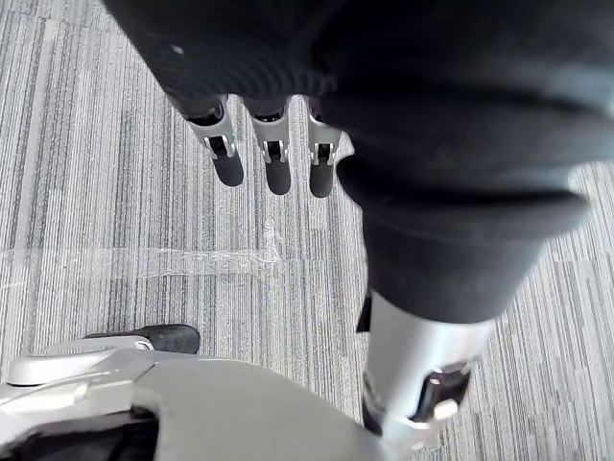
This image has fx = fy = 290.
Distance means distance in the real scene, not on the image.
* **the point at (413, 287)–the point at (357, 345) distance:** 65.5 cm.
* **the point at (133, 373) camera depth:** 15.4 cm.
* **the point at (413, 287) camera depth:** 6.1 cm.
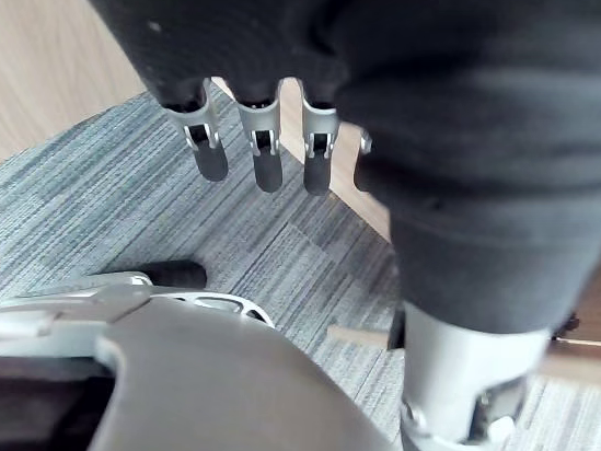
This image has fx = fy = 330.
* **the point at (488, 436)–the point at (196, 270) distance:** 55.2 cm.
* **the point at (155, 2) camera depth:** 6.7 cm.
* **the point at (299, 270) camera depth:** 63.2 cm.
